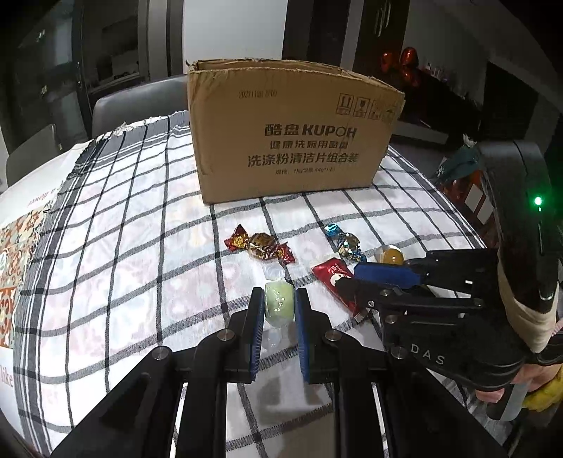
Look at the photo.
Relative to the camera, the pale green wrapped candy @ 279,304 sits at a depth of 11.6 cm.
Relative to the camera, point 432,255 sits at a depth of 14.3 cm.
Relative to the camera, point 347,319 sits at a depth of 16.7 cm.
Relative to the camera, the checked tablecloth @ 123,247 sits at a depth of 19.2 cm.
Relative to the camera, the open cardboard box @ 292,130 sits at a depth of 19.1 cm.
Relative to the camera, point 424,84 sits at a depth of 176.8 cm.
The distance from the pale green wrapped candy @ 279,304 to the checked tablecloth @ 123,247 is 18.7 cm.
